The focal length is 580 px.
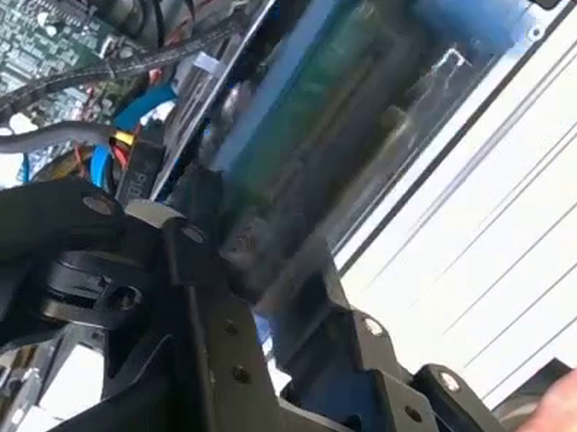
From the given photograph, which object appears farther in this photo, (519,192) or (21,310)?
(519,192)

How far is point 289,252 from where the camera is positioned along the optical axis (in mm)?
136

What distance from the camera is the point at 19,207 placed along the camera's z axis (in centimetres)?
9.4

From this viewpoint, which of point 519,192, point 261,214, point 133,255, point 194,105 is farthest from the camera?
point 519,192

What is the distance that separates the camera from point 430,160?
0.204 m

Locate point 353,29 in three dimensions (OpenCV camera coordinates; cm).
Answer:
(1.4, -4.0, 12.8)

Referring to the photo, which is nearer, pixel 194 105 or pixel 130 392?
pixel 130 392

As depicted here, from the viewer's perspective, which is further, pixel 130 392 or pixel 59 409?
pixel 59 409

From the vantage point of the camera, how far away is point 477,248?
41.0 cm

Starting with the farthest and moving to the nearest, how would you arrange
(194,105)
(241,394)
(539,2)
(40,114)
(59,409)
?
(40,114), (59,409), (194,105), (539,2), (241,394)

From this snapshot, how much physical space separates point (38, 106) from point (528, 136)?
0.295 metres

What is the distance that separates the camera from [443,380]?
0.382 ft

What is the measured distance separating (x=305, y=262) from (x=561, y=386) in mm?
609

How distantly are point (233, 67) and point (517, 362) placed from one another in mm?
378

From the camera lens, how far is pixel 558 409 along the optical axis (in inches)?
25.37

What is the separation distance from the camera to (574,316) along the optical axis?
0.453 m

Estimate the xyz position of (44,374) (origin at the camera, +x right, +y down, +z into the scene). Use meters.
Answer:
(-0.116, 0.075, 0.260)

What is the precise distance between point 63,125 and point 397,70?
87 mm

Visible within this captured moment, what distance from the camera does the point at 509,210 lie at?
0.398m

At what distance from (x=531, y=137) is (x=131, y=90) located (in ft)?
0.802

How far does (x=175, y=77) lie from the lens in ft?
0.866

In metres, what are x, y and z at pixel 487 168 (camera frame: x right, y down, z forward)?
(0.125, -0.030, 0.382)

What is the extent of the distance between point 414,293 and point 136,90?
23.9 centimetres
